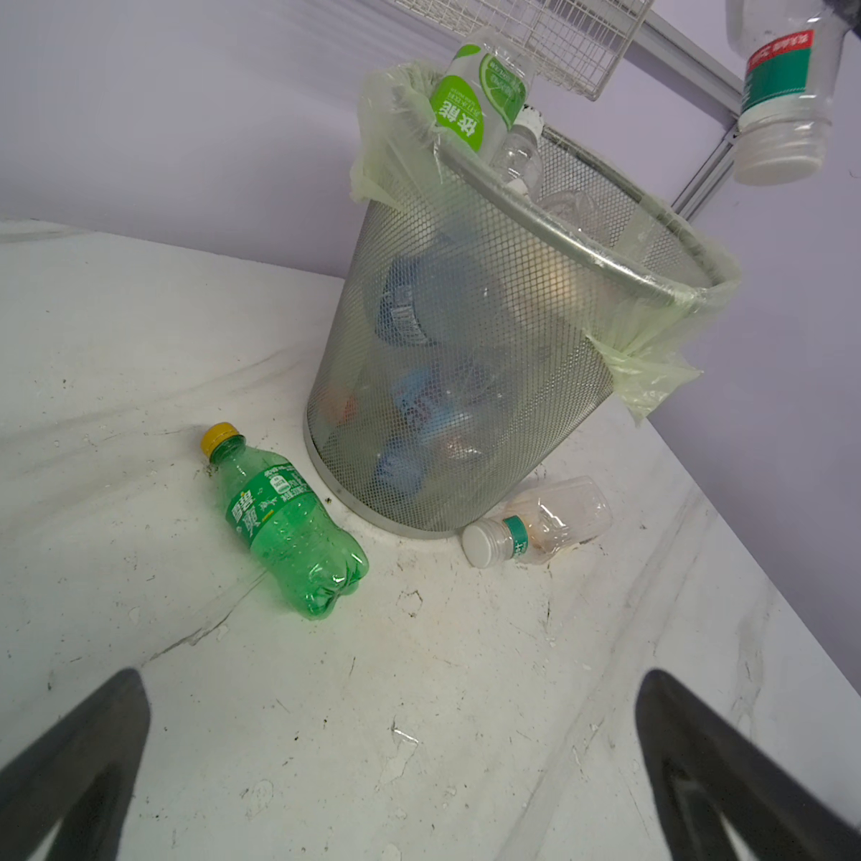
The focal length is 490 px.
Q1. Looking through the back of a transparency of this image, is the green soda bottle near (306,548) on the left or right of the white-capped bottle near (549,518)?
A1. right

Q2. Filling the blank in 'the green soda bottle near (306,548) is to the ___ of the white-capped bottle near (549,518)', which word makes it true, left or right?
A2. left

